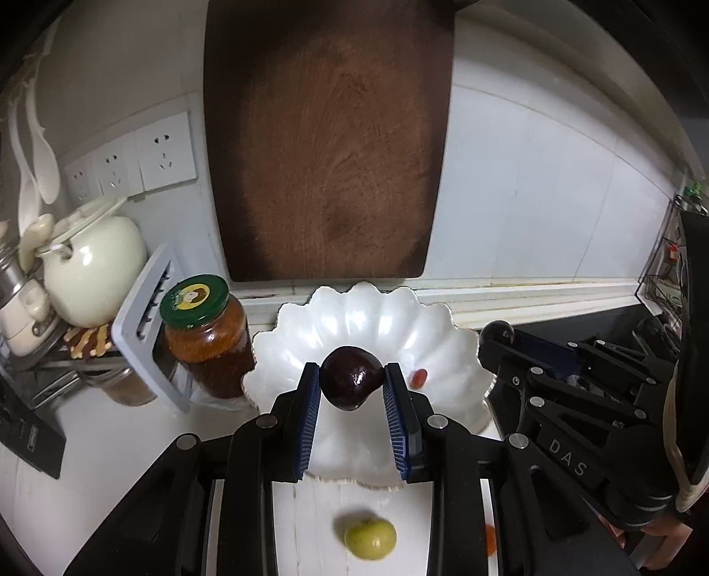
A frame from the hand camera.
For the white scalloped bowl located at (390, 319) versus pixel (565, 350), closer to the camera is pixel (565, 350).
For the grey rack located at (149, 328) versus the small red fruit located at (419, 377), closer to the camera is the grey rack.
For the green lid located at (195, 301) versus the dark red plum located at (351, 375), closer to the camera is the dark red plum.
For the brown cutting board located at (328, 146) versus pixel (355, 239), closer to the camera is the brown cutting board located at (328, 146).
For pixel (542, 138) versus pixel (134, 334), closer to the camera is pixel (134, 334).
For pixel (343, 87) versus pixel (276, 430), closer to the camera is pixel (276, 430).
The depth of pixel (363, 522) is 188 mm.
